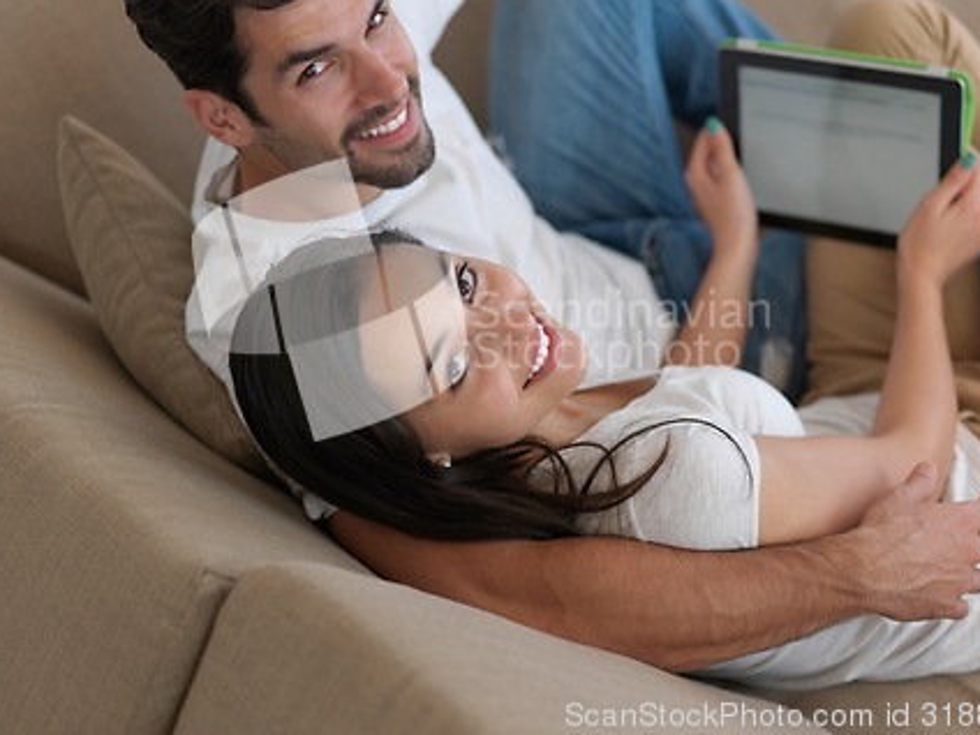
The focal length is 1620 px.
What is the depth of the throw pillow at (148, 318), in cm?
135.4
